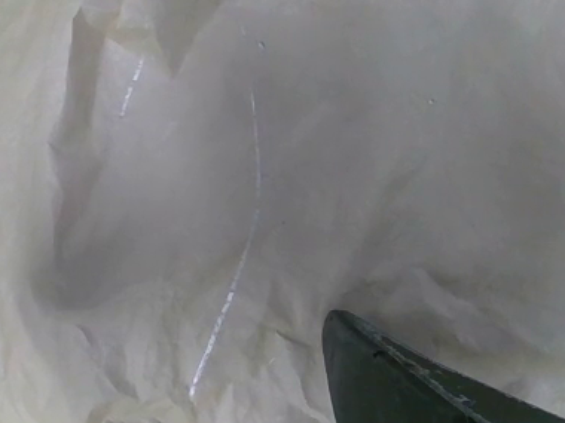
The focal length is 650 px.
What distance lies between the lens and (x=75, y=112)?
16.3 cm

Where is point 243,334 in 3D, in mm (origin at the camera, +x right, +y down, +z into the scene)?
(-10, 31, 161)

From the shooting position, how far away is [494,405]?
3.77 inches

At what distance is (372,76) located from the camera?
0.142 metres

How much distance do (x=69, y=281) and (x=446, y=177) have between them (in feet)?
0.331

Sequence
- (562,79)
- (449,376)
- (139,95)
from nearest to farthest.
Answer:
(449,376) → (562,79) → (139,95)

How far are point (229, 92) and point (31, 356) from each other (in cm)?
9.6

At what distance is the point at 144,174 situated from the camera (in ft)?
0.527

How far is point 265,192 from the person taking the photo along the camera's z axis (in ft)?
0.502

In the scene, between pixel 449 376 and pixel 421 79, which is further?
pixel 421 79

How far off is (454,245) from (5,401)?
134mm

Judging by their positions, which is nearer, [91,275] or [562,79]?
[562,79]

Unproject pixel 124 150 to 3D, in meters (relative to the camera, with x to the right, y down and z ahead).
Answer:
(-0.041, -0.016, 0.161)

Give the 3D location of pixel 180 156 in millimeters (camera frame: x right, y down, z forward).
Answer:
(-25, -14, 157)

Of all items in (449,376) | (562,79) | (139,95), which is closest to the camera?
(449,376)

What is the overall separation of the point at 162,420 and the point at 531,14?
0.129 meters

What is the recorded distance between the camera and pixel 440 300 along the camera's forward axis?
0.147 metres

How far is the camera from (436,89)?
13.9 centimetres

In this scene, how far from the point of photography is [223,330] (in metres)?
0.162

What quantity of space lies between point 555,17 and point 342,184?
0.051m

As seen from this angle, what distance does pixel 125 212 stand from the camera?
164mm

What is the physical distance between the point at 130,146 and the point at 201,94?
23 millimetres
